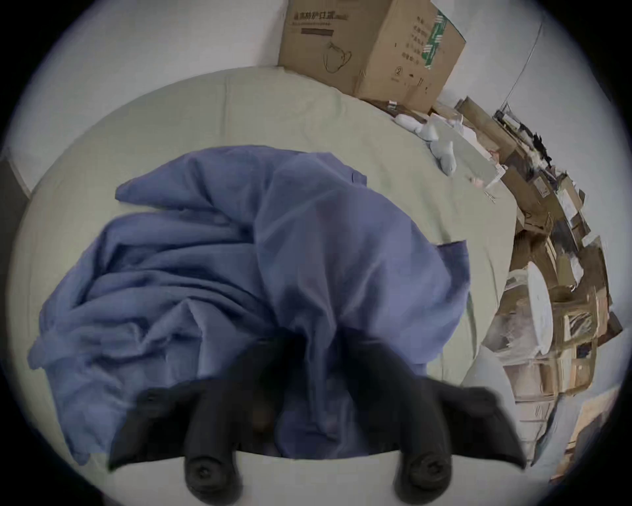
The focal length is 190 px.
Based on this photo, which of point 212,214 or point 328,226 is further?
point 212,214

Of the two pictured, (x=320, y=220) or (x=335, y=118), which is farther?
(x=335, y=118)

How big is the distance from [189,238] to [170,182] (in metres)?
0.069

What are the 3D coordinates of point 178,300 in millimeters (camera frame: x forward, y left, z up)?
(107, 98, -33)

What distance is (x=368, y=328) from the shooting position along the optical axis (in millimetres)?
108

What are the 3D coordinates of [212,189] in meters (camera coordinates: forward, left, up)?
(0.140, 0.090, 0.055)

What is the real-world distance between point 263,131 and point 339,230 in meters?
0.227

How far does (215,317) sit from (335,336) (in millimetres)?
78

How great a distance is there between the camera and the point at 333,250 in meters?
0.115

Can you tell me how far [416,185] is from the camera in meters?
0.250

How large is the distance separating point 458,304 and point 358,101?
1.839 feet

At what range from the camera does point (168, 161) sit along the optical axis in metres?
0.179

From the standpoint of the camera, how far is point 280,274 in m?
0.113

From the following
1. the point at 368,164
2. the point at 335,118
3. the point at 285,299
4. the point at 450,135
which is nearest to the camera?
the point at 285,299

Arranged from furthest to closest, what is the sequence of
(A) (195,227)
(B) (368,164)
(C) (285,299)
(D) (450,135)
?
1. (D) (450,135)
2. (B) (368,164)
3. (A) (195,227)
4. (C) (285,299)

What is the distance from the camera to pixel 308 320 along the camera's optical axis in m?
0.104

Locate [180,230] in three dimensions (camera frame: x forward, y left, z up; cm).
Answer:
(12.6, 11.1, 1.9)

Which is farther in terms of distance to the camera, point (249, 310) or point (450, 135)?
point (450, 135)

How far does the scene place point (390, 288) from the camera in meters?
0.117

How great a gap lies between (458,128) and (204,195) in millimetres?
657

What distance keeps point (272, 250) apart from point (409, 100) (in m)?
0.838

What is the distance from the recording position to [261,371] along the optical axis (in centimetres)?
6.8

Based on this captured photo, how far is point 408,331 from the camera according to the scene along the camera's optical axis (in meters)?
0.125
